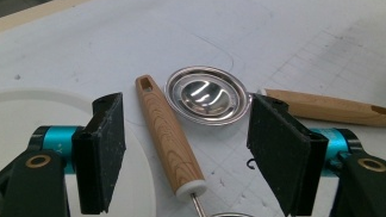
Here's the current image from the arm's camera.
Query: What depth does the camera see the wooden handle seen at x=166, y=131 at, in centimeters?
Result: The wooden handle seen at x=166, y=131 has a depth from the camera of 18.4 centimeters.
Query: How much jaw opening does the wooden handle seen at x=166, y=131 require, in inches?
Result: Edge to edge, the wooden handle seen at x=166, y=131 spans 0.9 inches.
